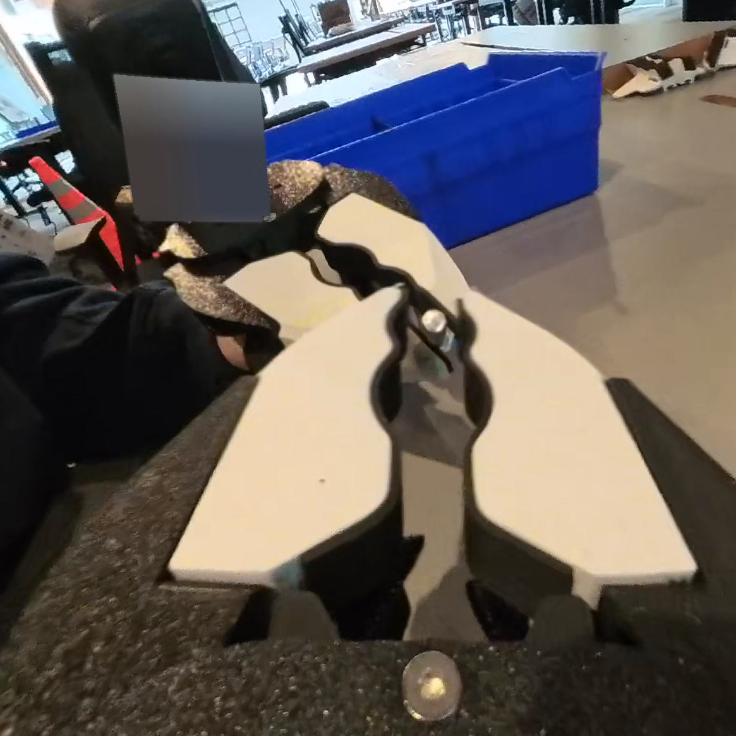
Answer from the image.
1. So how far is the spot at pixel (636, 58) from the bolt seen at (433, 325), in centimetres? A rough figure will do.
68 cm
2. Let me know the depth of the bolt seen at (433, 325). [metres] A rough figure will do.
0.14 m
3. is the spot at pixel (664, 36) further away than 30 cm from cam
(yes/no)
Yes
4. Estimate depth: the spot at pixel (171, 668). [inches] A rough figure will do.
2 in
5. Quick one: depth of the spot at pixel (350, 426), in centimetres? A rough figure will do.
9 cm
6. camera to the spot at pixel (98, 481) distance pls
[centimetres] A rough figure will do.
32 cm
